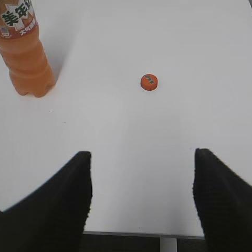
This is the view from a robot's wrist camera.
1. The bottle @ (22, 58) sideways from the fingers: how far?
A. right: 149 millimetres
B. left: 149 millimetres
B
2. if the hand moves 580 millimetres straight ahead, does it still fall short of the bottle @ (22, 58)
A. Yes
B. No
B
3. How far would the fingers have to move in a straight line to touch the cap @ (149, 82)?
A. 210 millimetres
B. 141 millimetres
C. 313 millimetres
C
